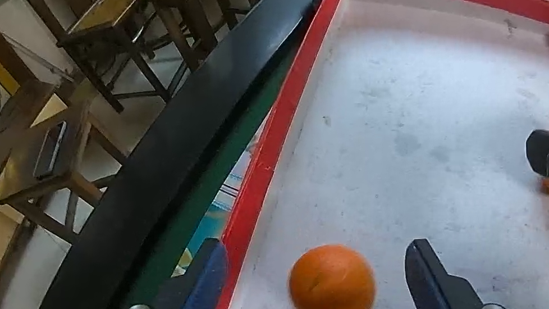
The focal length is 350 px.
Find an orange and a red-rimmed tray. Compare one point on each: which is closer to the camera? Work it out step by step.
Orange: at (332, 287), depth ~ 11.5 cm
Red-rimmed tray: at (275, 134), depth ~ 16.5 cm
Comparison: 11.5 < 16.5
Answer: orange
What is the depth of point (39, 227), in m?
1.095
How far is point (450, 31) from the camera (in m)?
0.207
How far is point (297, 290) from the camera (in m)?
0.121
